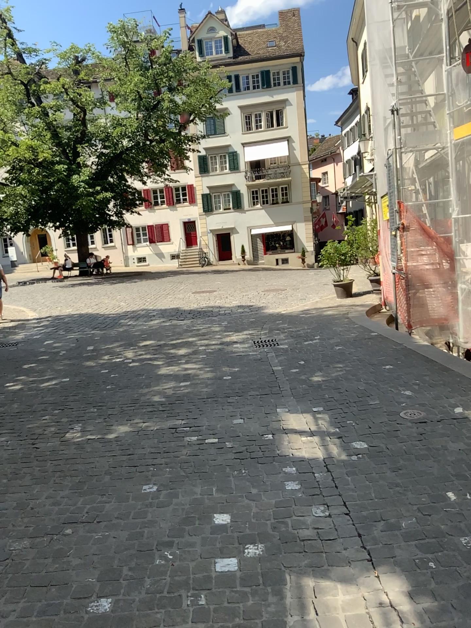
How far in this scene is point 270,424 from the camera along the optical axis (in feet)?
13.9

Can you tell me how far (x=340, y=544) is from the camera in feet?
8.27

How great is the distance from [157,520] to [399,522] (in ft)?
4.20

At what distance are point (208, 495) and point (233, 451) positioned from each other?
0.66m

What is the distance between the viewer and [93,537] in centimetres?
274

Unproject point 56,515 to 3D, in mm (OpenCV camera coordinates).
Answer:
(-1029, 1161, 2998)

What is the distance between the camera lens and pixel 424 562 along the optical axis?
2.33m

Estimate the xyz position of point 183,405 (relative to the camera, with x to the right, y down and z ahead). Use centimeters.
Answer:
(-49, 86, 488)

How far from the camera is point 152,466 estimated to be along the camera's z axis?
358cm

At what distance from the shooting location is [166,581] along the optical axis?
233 centimetres

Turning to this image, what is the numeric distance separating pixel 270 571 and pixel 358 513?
0.67 m

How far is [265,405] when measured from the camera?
15.5ft

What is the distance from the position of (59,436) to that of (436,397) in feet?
10.3

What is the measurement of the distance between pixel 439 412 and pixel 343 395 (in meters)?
0.90

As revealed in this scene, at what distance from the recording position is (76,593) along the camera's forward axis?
7.49 ft

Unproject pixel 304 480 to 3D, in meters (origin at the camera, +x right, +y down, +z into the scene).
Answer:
(0.42, 1.04, 3.22)

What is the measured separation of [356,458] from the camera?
11.3 feet
